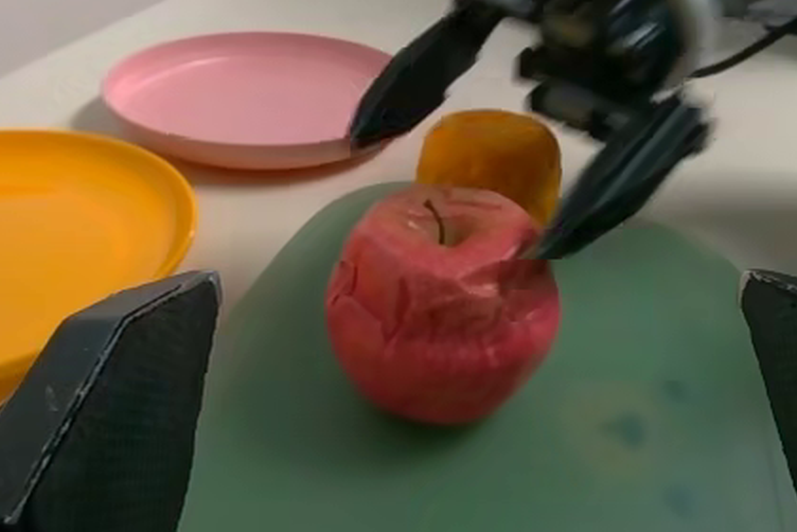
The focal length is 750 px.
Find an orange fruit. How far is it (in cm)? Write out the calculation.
Position in the image: (489, 159)
Edge pixels: (428, 132), (558, 179)
Span in pixels = sqrt((558 - 428)^2 + (179 - 132)^2) = 138 px
True span: about 6.0 cm
Distance = focal length * true span / span in pixels = 750 * 6.0 / 138 = 32.6 cm
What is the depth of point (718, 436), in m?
0.254
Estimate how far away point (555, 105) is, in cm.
27.9
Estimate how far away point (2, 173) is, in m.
0.369
